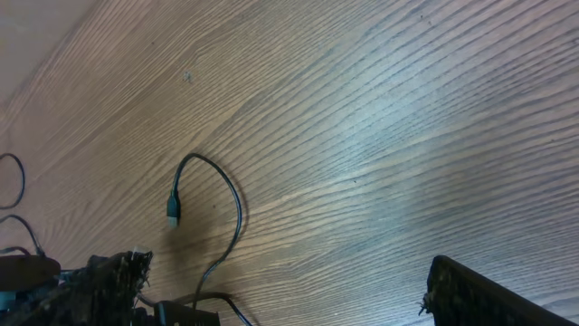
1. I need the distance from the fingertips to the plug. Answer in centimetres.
34.2
